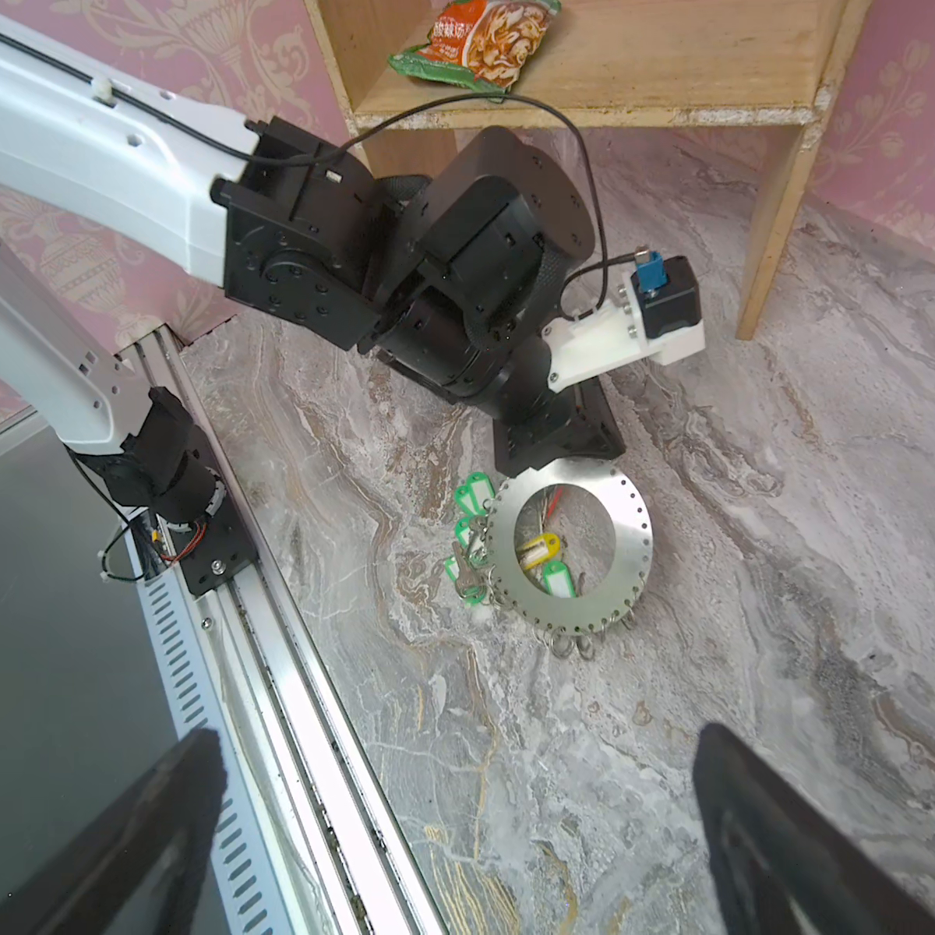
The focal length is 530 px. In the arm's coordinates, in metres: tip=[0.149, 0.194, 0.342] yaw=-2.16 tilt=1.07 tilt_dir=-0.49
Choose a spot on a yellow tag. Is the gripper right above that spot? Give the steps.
Yellow tag: at (542, 546)
Going straight down, the gripper lands at: (535, 813)
Offset right in the picture ≈ 0.025 m
Offset up in the picture ≈ 0.184 m
Picture right, in the arm's axes = (cos(yaw), sin(yaw)) = (cos(-2.16), sin(-2.16)) = (-0.556, -0.831)
Picture up, in the arm's axes = (-sin(yaw), cos(yaw)) = (0.831, -0.556)
Move = offset right × picture right + offset up × picture up = 0.025 × (-0.556, -0.831) + 0.184 × (0.831, -0.556) = (0.139, -0.123) m
New position = tip + move = (0.149, 0.194) + (0.139, -0.123) = (0.288, 0.071) m
Distance to move = √(0.139² + (-0.123)²) = 0.186 m
Lined up (within 0.02 m)? 0.186 ≥ 0.02, so no
